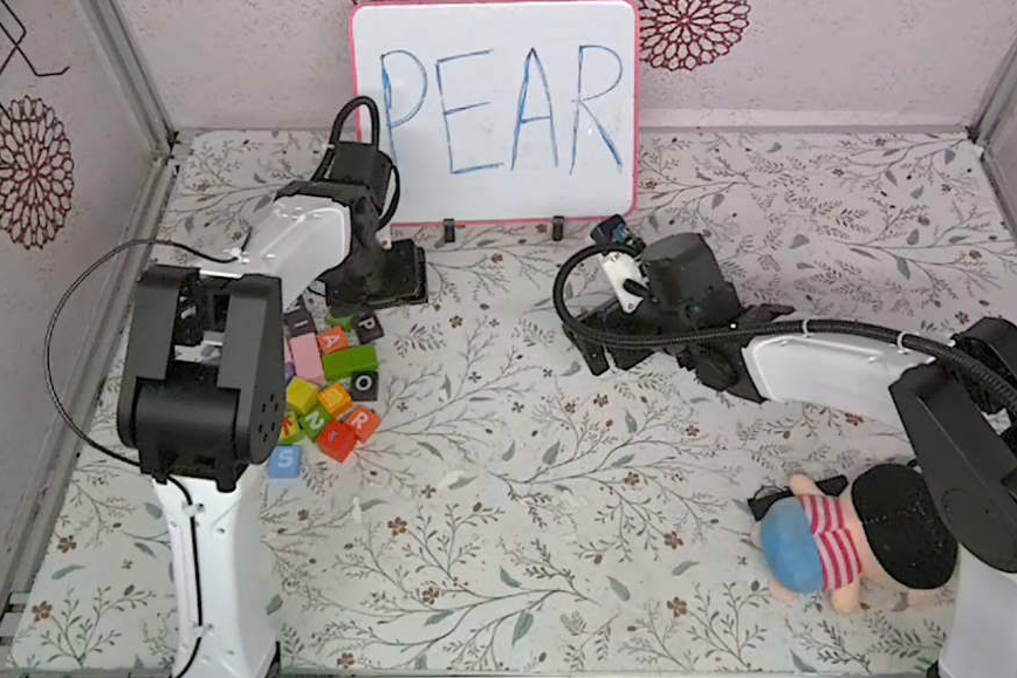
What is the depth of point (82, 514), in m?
0.90
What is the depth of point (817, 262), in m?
1.10
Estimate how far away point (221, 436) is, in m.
0.56
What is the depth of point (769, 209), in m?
1.16
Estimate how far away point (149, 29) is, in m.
1.15
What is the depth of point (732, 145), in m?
1.23
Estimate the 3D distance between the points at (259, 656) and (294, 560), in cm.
20.8
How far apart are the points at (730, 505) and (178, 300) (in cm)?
59.8
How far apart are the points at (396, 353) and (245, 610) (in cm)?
40.2
